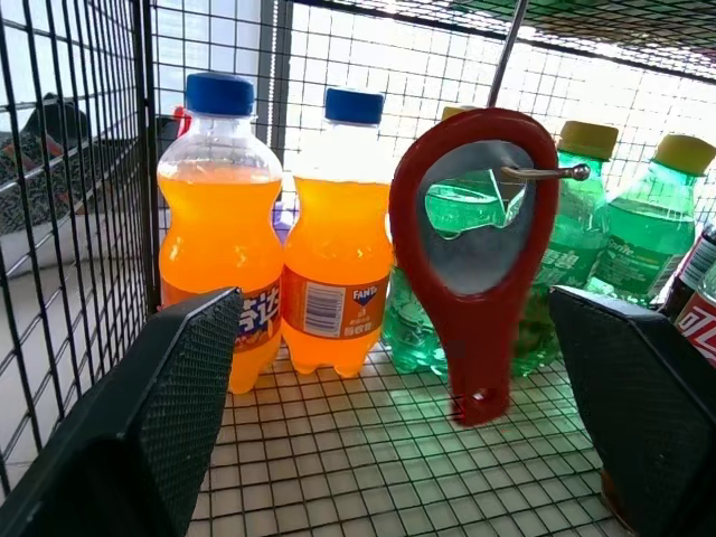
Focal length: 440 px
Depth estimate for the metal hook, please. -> The depth is 5.2 inches.
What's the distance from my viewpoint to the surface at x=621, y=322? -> 3.0 inches or so.
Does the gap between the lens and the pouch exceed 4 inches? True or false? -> I can't spot any pouch.
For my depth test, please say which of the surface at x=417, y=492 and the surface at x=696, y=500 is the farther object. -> The surface at x=417, y=492 is the more distant one.
